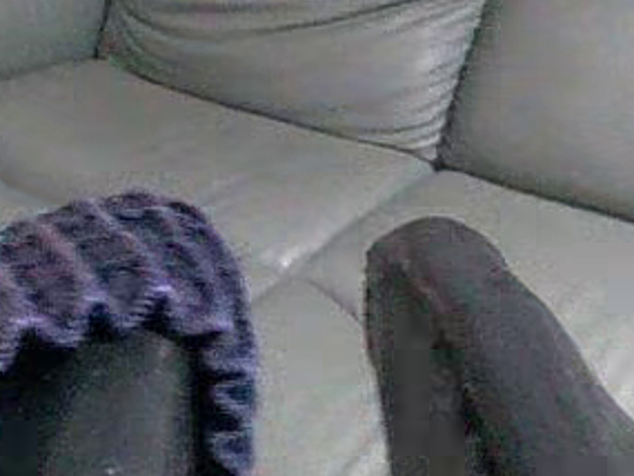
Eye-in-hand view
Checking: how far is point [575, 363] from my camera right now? 2.9 inches.
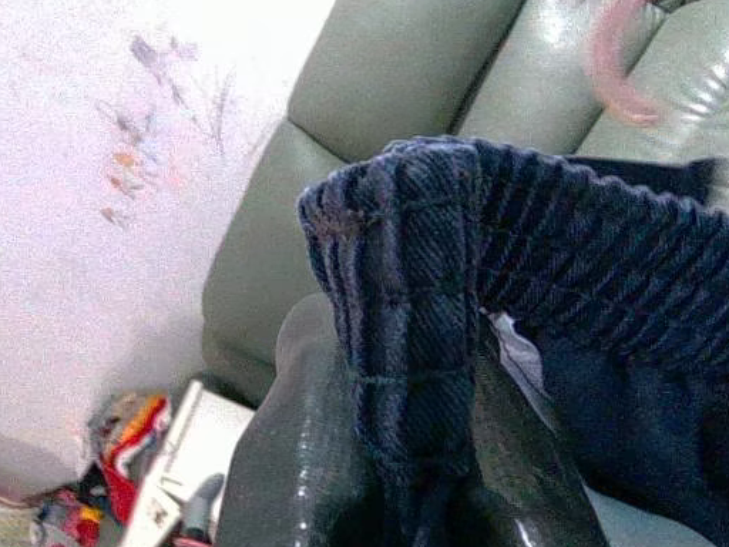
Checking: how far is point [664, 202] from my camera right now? 3.8 inches.
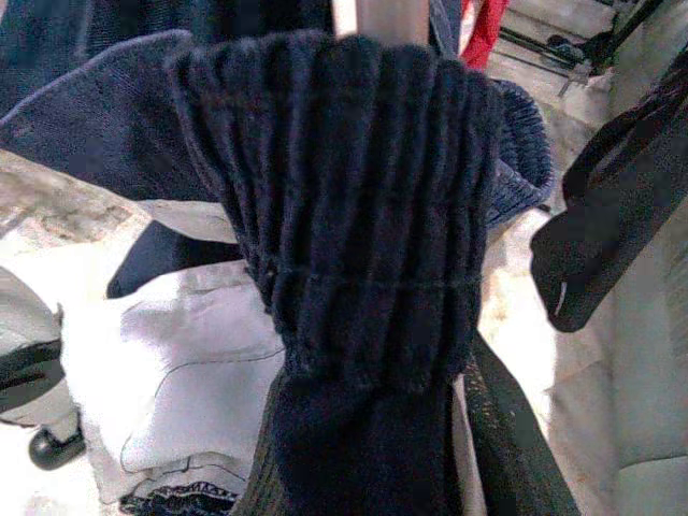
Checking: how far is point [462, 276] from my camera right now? 2.6 inches.
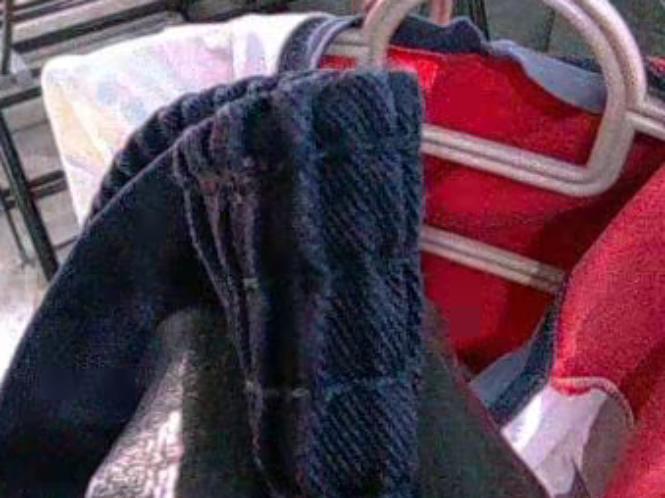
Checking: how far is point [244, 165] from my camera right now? 2.4 inches.
